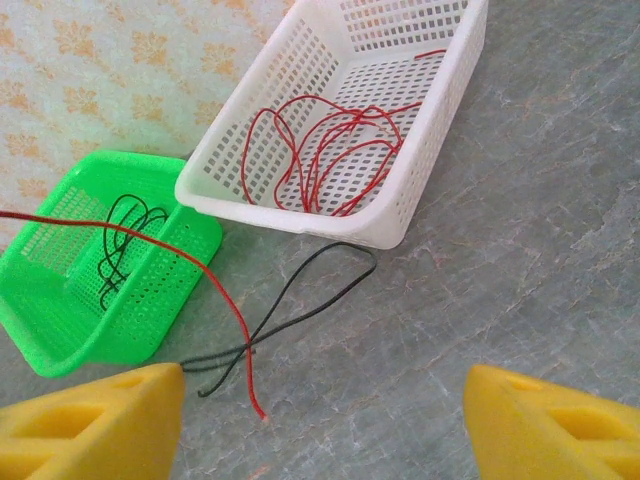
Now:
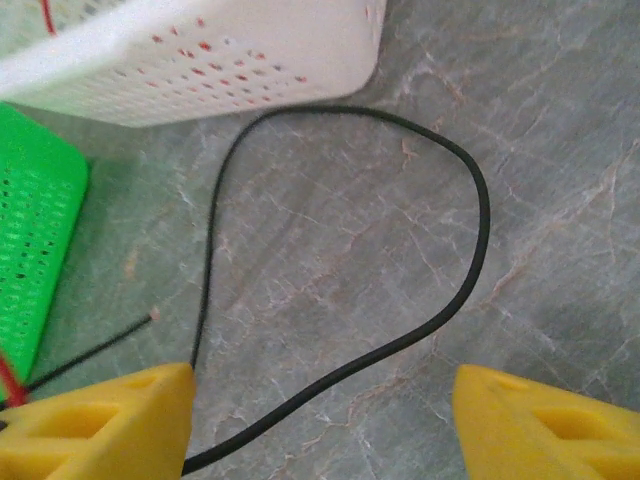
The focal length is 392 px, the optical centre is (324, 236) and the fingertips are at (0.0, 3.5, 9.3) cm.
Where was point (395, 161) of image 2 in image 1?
[400, 289]
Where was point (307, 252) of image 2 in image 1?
[346, 323]
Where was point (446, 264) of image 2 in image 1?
[411, 346]
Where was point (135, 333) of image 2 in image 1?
[234, 344]
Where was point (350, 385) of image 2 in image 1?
[352, 394]
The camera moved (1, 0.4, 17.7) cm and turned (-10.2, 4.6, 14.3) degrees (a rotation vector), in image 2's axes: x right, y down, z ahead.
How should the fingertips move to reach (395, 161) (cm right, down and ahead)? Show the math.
Same point in image 1: (400, 289)
Lens distortion: small
With the camera's turn undone = (400, 289) rotated by (10.2, -4.6, -14.3) degrees = (370, 203)
Shift in y = 203 − 161 = 42 px
Pixels from centre = 203 − 236 = -33 px
Depth = (focal length × move down − pixels from centre × move ahead) ÷ shift = (392 × 0.4 − (-33) × 17.7) ÷ 42 = (156.8 − (-584.1)) ÷ 42 = 740.9 ÷ 42 = 17.6 cm
Right of the camera = (x − centre x) × depth ÷ focal length = (395 − 324) × 17.6 ÷ 392 = 3.2 cm
Down from the camera = (y − centre y) × depth ÷ focal length = (161 − 236) × 17.6 ÷ 392 = -3.4 cm
From the fingertips = (right, down, depth) − fingertips = (3.2, -3.4, 17.6) − (0.0, 3.5, 9.3) = (3.2, -6.9, 8.3) cm
Would the fingertips close on that exact spot? no
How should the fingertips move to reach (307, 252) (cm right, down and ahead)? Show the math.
Same point in image 1: (346, 323)
Lens distortion: small
With the camera's turn undone = (346, 323) rotated by (10.2, -4.6, -14.3) degrees = (326, 248)
Shift in x = 326 − 307 = 19 px
Pixels from centre = 326 − 324 = 2 px
Depth = (focal length × move right − pixels from centre × move ahead) ÷ shift = (392 × 1 − 2 × 17.7) ÷ 19 = (392 − 35.4) ÷ 19 = 356.6 ÷ 19 = 18.8 cm
Right of the camera = (x − centre x) × depth ÷ focal length = (307 − 324) × 18.8 ÷ 392 = -0.8 cm
Down from the camera = (y − centre y) × depth ÷ focal length = (252 − 236) × 18.8 ÷ 392 = 0.8 cm
From the fingertips = (right, down, depth) − fingertips = (-0.8, 0.8, 18.8) − (0.0, 3.5, 9.3) = (-0.8, -2.7, 9.5) cm
Would the fingertips close on that exact spot? no
